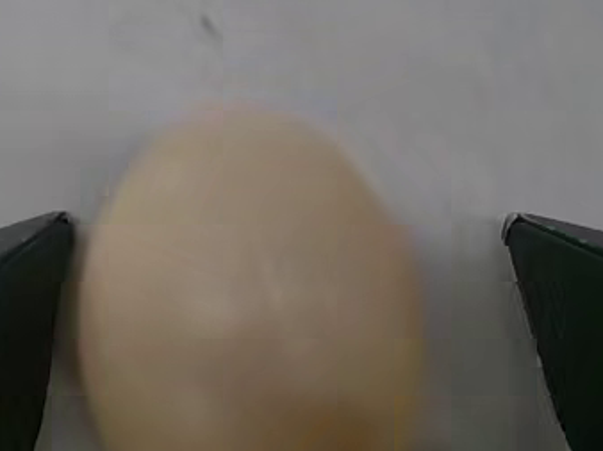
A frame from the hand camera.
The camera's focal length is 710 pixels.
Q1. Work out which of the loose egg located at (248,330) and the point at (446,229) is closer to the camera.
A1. loose egg located at (248,330)

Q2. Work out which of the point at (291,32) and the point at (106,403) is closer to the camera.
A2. point at (106,403)

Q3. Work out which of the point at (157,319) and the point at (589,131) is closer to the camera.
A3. point at (157,319)

